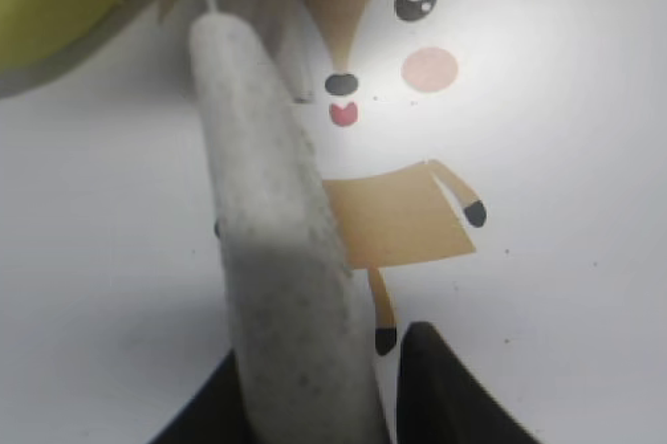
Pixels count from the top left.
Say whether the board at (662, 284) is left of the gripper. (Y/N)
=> N.
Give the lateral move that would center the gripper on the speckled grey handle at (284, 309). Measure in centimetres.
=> Left by 0.8 cm.
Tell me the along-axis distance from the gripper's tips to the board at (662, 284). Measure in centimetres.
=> 4.0 cm.
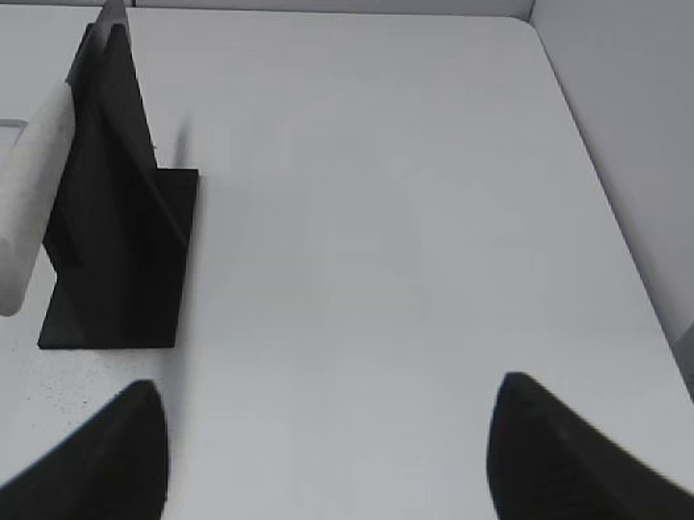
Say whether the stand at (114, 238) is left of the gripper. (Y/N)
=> Y.
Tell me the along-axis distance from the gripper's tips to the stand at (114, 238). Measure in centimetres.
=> 25.3 cm.
